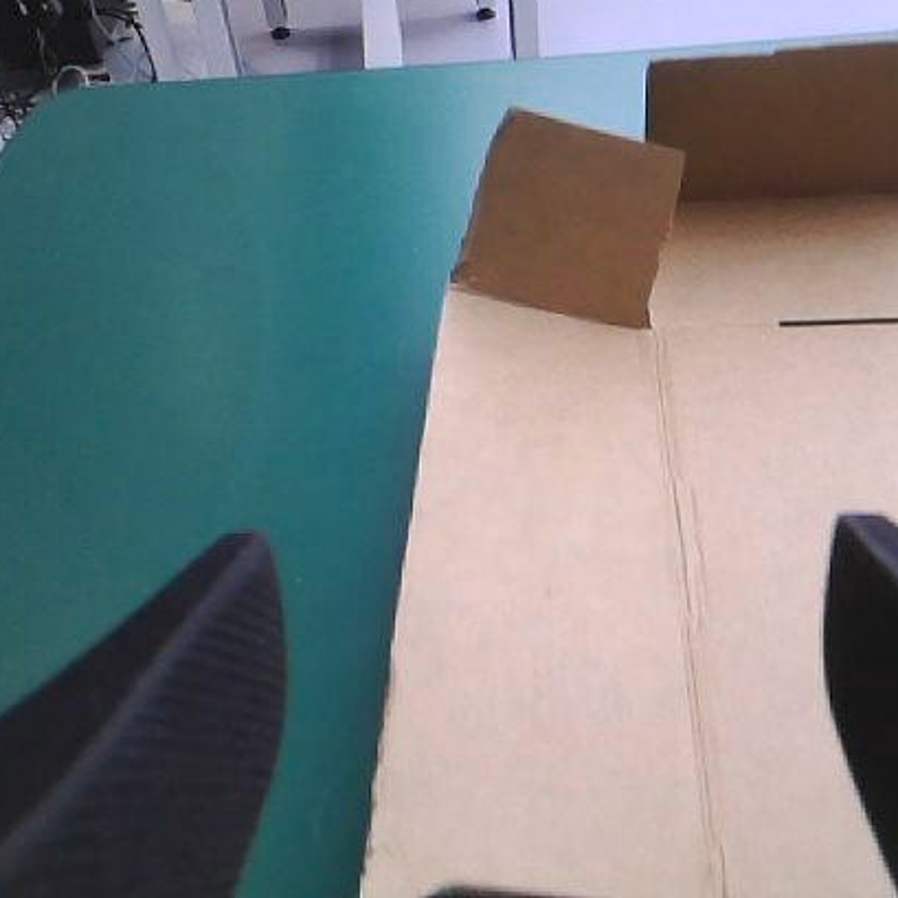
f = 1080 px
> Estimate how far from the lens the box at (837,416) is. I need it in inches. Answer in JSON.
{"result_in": 18.1}
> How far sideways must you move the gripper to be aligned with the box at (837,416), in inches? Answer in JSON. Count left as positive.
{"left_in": -5.0}
